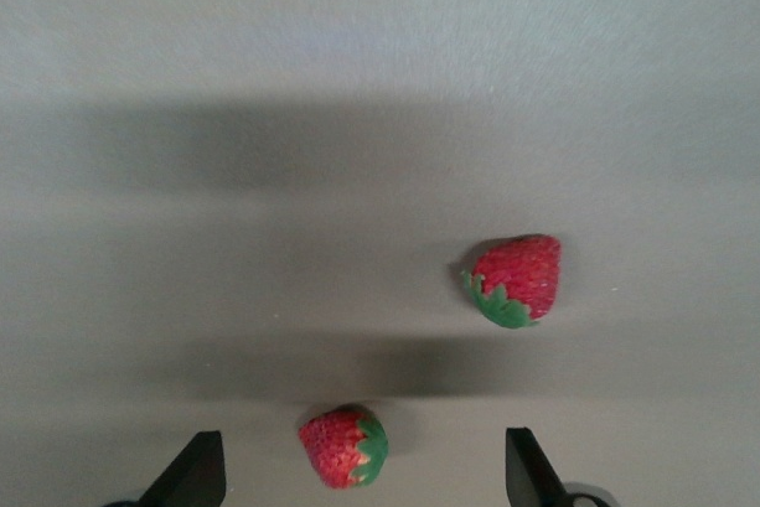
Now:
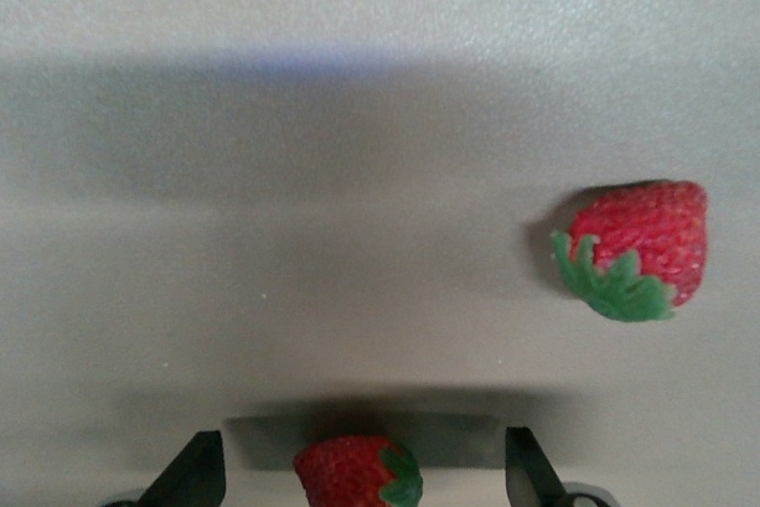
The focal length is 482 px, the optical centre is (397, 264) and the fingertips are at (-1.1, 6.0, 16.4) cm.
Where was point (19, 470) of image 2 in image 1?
[103, 403]
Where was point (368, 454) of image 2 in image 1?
[349, 424]
